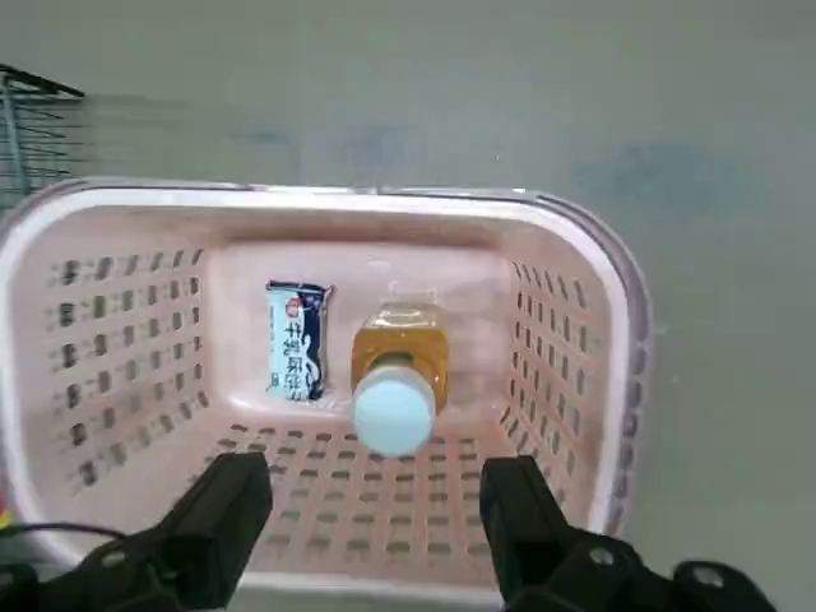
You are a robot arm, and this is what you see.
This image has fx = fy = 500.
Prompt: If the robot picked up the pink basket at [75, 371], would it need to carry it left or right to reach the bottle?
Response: right

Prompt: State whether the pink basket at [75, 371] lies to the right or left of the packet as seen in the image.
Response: left

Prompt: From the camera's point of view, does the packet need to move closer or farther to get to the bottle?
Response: closer

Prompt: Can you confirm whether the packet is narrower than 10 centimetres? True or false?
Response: true

